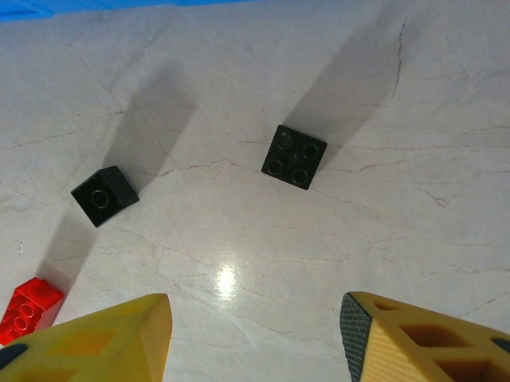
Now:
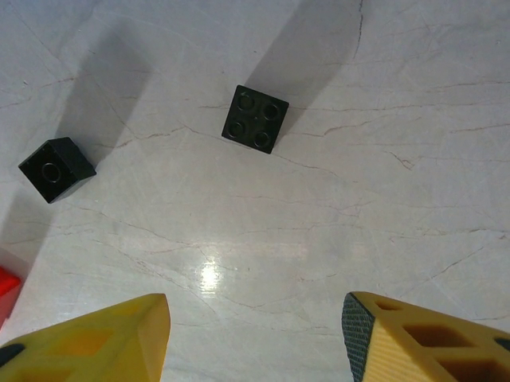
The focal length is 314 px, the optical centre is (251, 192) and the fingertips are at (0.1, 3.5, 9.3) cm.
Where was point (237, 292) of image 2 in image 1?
[267, 318]
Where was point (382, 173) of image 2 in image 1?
[415, 210]
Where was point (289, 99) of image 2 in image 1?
[327, 137]
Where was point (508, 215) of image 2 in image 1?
out of view
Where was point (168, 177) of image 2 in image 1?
[206, 205]
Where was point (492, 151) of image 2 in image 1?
out of view
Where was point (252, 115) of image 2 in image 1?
[291, 153]
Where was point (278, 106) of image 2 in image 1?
[317, 146]
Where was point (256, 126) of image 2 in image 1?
[296, 164]
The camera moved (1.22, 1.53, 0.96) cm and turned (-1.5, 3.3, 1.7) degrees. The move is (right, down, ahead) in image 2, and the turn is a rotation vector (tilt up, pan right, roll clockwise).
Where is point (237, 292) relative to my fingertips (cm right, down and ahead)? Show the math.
Match in image 1: (267, 318)
Lens distortion: small, but the shift is too small to rely on once the turn is undone
Depth ≈ 23.5 cm
Right of the camera = (x - centre x) × depth / focal length = (237 - 251) × 23.5 / 314 = -1.0 cm
Down from the camera = (y - centre y) × depth / focal length = (292 - 192) × 23.5 / 314 = 7.5 cm
From the fingertips = (right, down, depth) - fingertips = (-1.0, 7.5, 23.5) - (0.1, 3.5, 9.3) = (-1.1, 4.0, 14.2) cm
Between the fingers? no
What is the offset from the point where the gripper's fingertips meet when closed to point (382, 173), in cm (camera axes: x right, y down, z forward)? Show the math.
Match in image 1: (415, 210)
Lens distortion: small
Without the rotation = (415, 210) rotated by (1.5, -3.3, -1.7) degrees = (393, 197)
Disparity in y = 197 - 173 = 24 px
Pixels from centre = 197 - 192 = 5 px
Depth = (focal length × move down - pixels from centre × move ahead) / disparity = (314 × 1.53 - 5 × 0.96) / 24 = (480.42 - 4.8) / 24 = 475.62 / 24 = 19.8 cm
Right of the camera = (x - centre x) × depth / focal length = (382 - 251) × 19.8 / 314 = 8.3 cm
Down from the camera = (y - centre y) × depth / focal length = (173 - 192) × 19.8 / 314 = -1.2 cm
From the fingertips = (right, down, depth) - fingertips = (8.3, -1.2, 19.8) - (0.1, 3.5, 9.3) = (8.2, -4.7, 10.5) cm
Between the fingers? no
